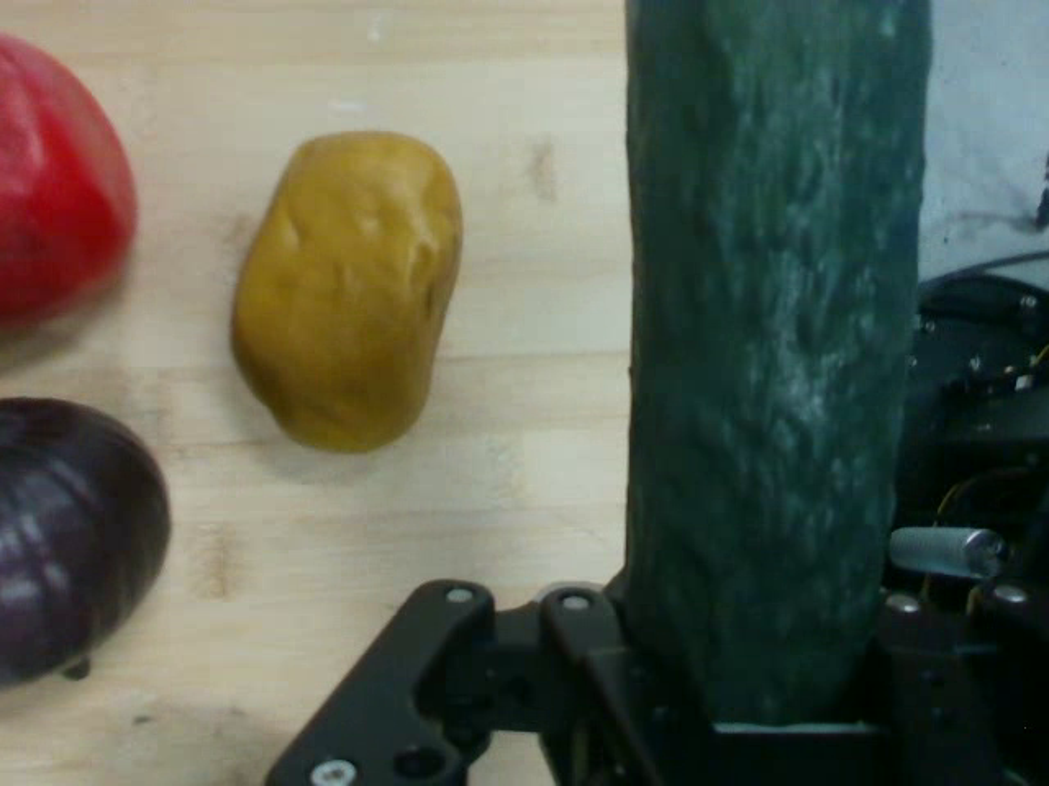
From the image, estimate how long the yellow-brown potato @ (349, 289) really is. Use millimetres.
Approx. 91 mm
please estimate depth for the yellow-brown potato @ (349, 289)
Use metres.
Approx. 0.267 m
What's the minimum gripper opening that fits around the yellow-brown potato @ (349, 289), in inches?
Approx. 2.3 in
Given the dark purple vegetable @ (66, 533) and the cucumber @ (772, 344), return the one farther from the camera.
The dark purple vegetable
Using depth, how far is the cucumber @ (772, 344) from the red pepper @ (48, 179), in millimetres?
Approx. 220 mm
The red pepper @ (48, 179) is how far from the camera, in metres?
Approx. 0.260 m
